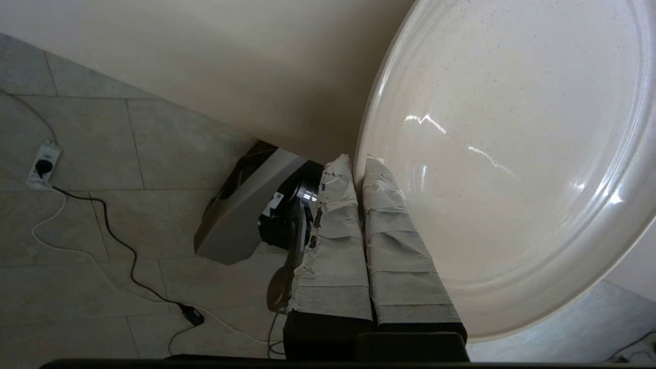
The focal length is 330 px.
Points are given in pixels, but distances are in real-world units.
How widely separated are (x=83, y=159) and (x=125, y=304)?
2.394 ft

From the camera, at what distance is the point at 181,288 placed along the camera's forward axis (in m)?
1.484

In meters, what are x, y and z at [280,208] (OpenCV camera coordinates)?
(-0.161, 0.059, 1.088)

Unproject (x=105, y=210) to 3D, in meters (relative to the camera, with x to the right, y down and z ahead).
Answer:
(-0.821, 0.074, 1.209)

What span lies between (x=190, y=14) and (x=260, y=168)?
0.811 m

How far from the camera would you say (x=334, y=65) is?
0.663 feet

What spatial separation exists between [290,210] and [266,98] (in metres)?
0.888

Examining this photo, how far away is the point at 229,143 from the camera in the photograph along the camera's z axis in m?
1.153

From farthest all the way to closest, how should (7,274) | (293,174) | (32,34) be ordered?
(7,274), (293,174), (32,34)

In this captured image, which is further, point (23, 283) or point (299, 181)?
point (23, 283)

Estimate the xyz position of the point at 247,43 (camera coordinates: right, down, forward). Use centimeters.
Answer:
(-4.6, -8.3, 18.7)

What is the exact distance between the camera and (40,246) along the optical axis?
1.242 metres

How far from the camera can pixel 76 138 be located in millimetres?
1052

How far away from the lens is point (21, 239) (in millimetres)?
1213

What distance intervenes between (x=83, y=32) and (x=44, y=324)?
1848mm

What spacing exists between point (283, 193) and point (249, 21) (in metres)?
0.883

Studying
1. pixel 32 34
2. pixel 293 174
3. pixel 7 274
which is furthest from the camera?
pixel 7 274

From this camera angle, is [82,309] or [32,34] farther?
[82,309]

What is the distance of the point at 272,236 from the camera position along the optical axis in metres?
1.264

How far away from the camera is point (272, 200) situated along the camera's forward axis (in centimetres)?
105.4

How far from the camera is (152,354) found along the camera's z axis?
1673mm

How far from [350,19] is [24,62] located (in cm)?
117.1

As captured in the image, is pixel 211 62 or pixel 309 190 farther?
pixel 309 190
